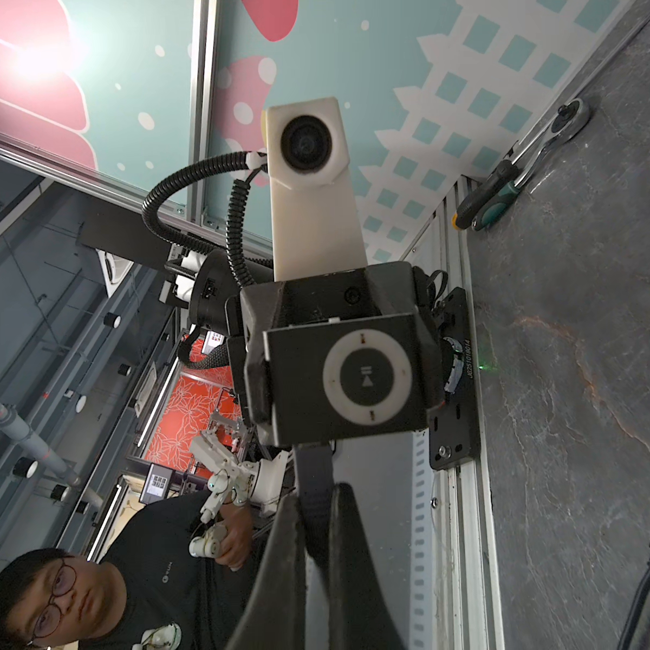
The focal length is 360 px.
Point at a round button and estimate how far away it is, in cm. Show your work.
Location: (366, 373)
Edge pixels: (340, 377), (393, 377)
Apparent size = 393 - 340 = 53 px
Physical size ≈ 1.3 cm
Distance from the camera = focal length * physical size / apparent size = 360 * 1.3 / 53 = 8.8 cm
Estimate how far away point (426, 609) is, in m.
0.343
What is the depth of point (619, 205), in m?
0.279
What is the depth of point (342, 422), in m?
0.091
